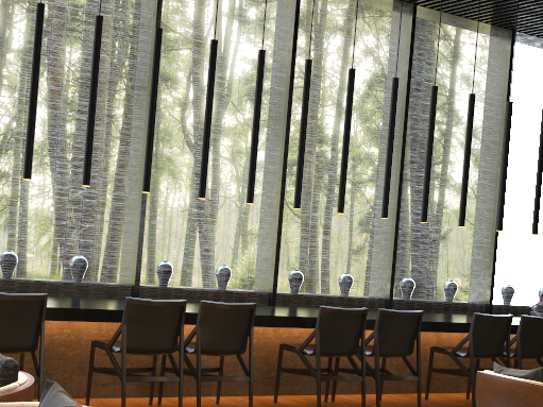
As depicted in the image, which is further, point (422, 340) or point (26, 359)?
point (422, 340)

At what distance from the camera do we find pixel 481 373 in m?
5.62

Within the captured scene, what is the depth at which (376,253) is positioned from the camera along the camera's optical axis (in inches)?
395

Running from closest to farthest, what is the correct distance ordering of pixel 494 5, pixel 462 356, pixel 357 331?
1. pixel 357 331
2. pixel 462 356
3. pixel 494 5

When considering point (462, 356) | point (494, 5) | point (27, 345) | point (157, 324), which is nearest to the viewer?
point (27, 345)

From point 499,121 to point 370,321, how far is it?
13.3ft

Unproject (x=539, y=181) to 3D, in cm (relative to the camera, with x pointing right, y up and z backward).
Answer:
(267, 22, -959)

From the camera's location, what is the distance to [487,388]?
554 cm

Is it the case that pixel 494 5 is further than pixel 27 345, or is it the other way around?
pixel 494 5

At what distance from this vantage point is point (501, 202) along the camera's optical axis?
9.31 m

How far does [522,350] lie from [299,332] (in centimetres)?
204

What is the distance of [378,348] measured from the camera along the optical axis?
24.3 feet

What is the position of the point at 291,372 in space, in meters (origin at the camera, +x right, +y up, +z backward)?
(0.16, -1.34, -7.39)

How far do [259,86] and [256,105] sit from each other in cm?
16

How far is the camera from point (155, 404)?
6.91m

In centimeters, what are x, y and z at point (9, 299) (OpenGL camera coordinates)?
(-162, -59, -572)

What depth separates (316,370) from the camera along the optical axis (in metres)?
7.09

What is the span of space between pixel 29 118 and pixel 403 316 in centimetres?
326

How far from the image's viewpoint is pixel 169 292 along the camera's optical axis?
868 centimetres

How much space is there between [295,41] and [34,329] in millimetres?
4560

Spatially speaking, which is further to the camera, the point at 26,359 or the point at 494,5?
the point at 494,5

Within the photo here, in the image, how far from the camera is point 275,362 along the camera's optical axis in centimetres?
782

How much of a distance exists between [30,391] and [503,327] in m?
5.35
